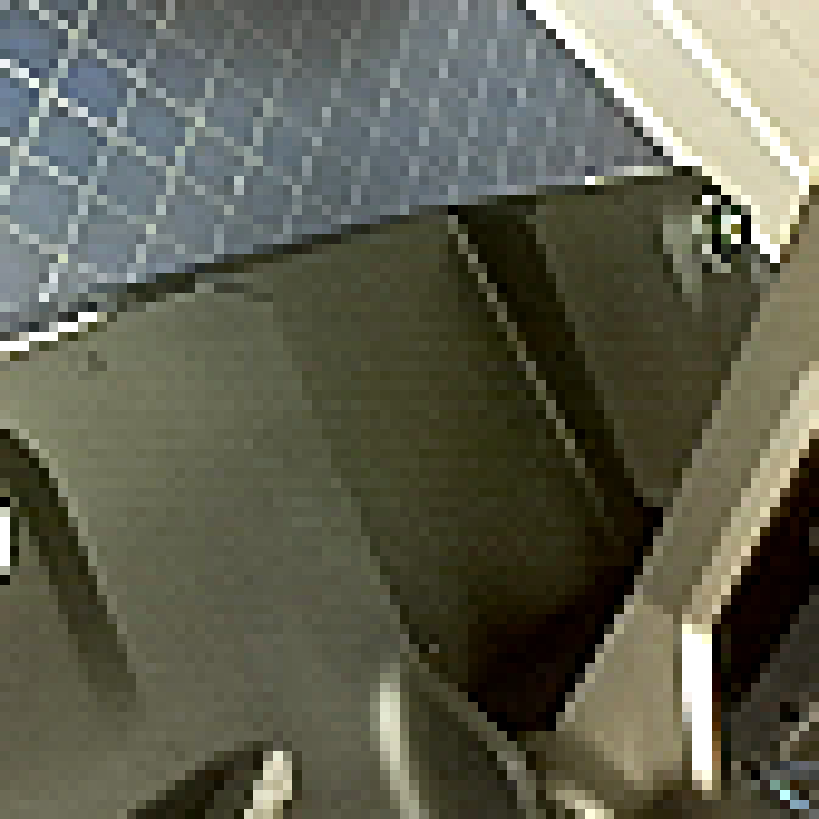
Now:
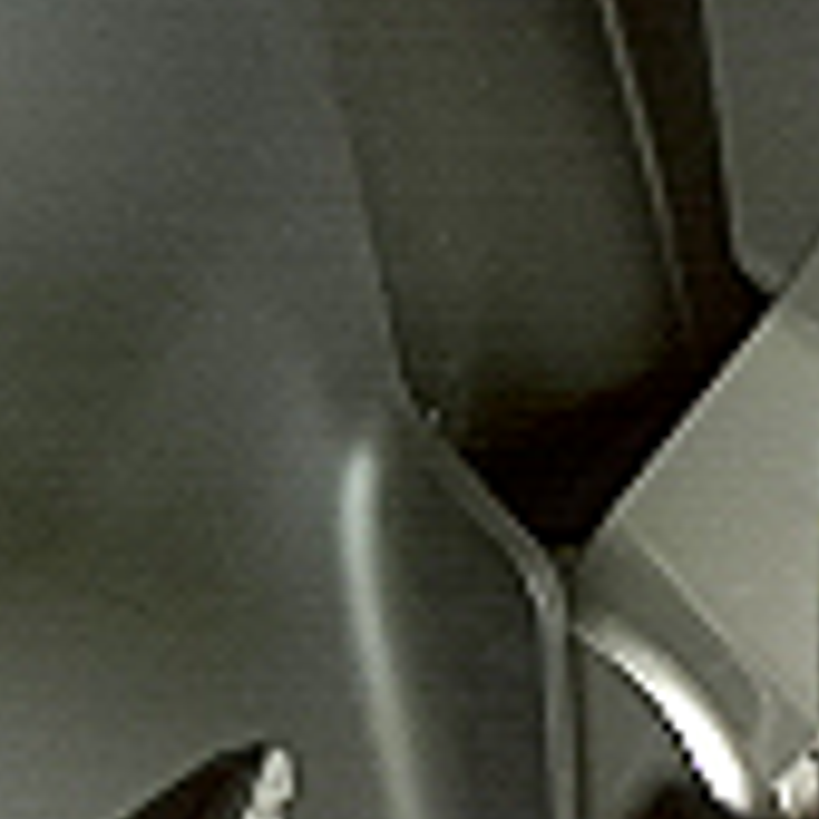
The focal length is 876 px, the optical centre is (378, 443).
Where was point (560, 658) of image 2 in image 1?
[538, 814]
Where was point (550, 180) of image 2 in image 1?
[496, 465]
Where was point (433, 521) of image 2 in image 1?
[440, 733]
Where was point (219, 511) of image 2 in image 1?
[304, 748]
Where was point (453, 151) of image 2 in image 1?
[424, 464]
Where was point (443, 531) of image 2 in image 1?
[447, 738]
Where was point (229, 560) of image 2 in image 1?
[313, 779]
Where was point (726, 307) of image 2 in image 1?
[643, 527]
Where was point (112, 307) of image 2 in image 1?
[227, 636]
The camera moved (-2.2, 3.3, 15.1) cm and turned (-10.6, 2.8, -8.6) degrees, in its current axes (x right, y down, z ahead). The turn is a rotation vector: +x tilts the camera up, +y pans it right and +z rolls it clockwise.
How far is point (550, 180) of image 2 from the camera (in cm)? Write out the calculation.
In image 1: (496, 465)
Lens distortion: small
With the camera's turn undone = (496, 465) rotated by (10.6, -2.8, 8.6) degrees = (461, 317)
Disparity in y = 317 - 180 = 137 px
Pixels from centre = 317 - 443 = -126 px
Depth = (focal length · move down - pixels from centre · move ahead) / disparity = (876 · 3.3 - (-126) · 15.1) / 137 = (2890.8 - (-1902.6)) / 137 = 4793.4 / 137 = 35.0 cm
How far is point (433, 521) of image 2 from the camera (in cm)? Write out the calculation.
In image 1: (440, 733)
Lens distortion: small
With the camera's turn undone = (440, 733) rotated by (10.6, -2.8, 8.6) degrees = (365, 565)
Disparity in x = 365 - 433 = -68 px
Pixels from centre = 365 - 378 = -13 px
Depth = (focal length · move right - pixels from centre · move ahead) / disparity = (876 · (-2.2) - (-13) · 15.1) / (-68) = (-1927.2 - (-196.3)) / (-68) = -1730.9 / (-68) = 25.5 cm
